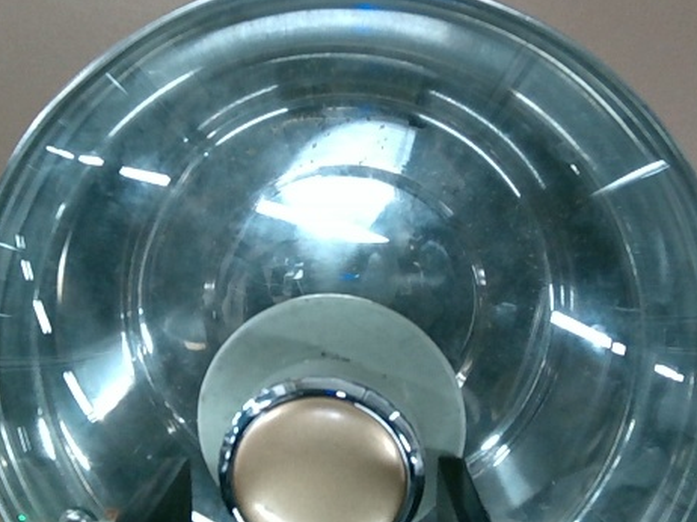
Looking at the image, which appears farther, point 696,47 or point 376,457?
point 696,47

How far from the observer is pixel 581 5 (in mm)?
291

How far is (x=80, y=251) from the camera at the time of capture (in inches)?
7.69

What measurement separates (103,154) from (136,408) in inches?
3.57

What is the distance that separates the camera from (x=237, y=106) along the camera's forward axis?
193 mm

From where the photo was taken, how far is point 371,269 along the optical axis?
0.21m

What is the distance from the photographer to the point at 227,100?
191mm

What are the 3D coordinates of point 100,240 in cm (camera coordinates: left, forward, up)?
(8.4, 19.7, 0.7)

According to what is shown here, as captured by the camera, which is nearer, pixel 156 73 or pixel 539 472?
pixel 156 73

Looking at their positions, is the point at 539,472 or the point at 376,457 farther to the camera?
the point at 539,472

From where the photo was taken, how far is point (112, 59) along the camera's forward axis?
0.17 meters

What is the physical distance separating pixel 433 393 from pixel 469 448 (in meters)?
0.09

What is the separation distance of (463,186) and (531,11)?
0.14m

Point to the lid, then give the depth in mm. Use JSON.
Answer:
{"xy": [316, 196], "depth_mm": 209}

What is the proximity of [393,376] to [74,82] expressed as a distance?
12.8 centimetres

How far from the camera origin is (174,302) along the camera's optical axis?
0.21m

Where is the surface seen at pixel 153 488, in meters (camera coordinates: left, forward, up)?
(0.046, 0.138, -0.054)

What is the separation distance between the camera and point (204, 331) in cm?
21.5
